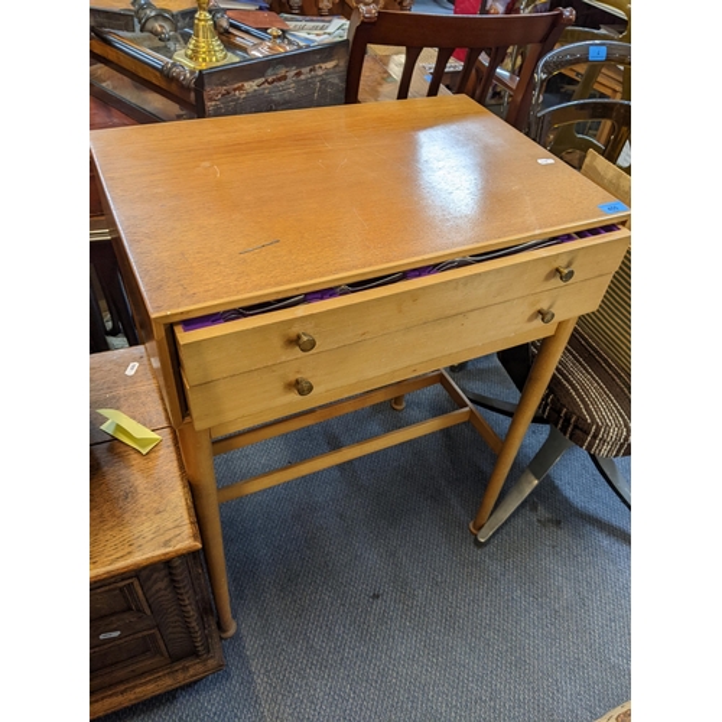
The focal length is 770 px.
Query: Ignore everything else; how wide is the light oak table located at column 329, row 238?
Result: 58.2 cm
Query: How long is the yellow paper tag in actual size?
Result: 8.2 cm
Query: If you measured the bottom drawer located at column 381, row 357 with a tape, what would you get along its longest side?
Result: 50.1 cm
